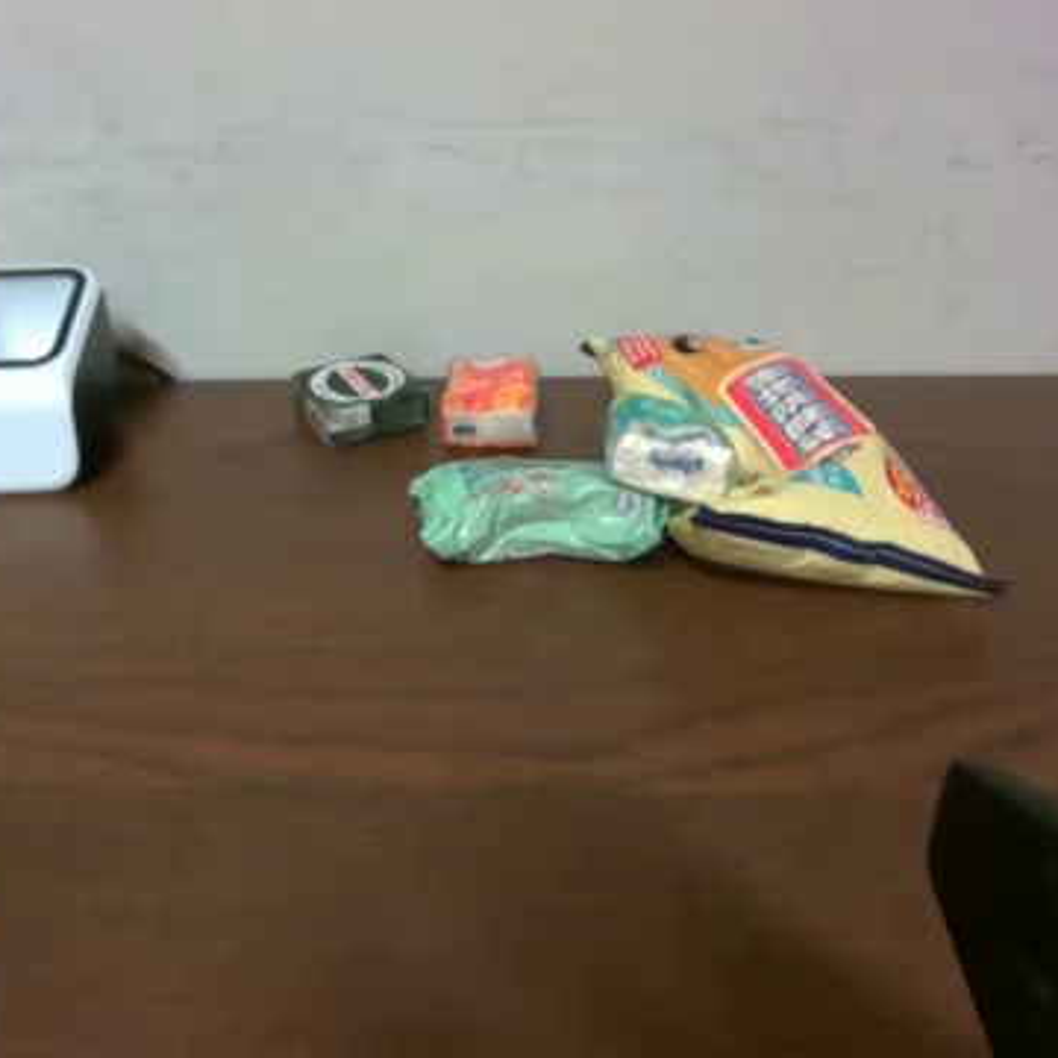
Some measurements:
<question>Longest side of the teal packet — how long?</question>
<answer>10.7 cm.</answer>
<question>What's the distance between the teal packet located at (x=509, y=509) and the small dark green box located at (x=360, y=398)?</question>
<answer>14.2 cm.</answer>
<question>Quick check: the small dark green box located at (x=360, y=398) wider than 10 cm? Return a boolean.</question>
<answer>False</answer>
<question>Determine the physical width of the teal packet.</question>
<answer>4.1 cm.</answer>
<question>Who's farther from the camera here, the white barcode scanner or the yellow snack bag?</question>
<answer>The white barcode scanner.</answer>
<question>How far is the orange box located at (x=492, y=398) from me, looking through this camera?</question>
<answer>50.3 cm.</answer>
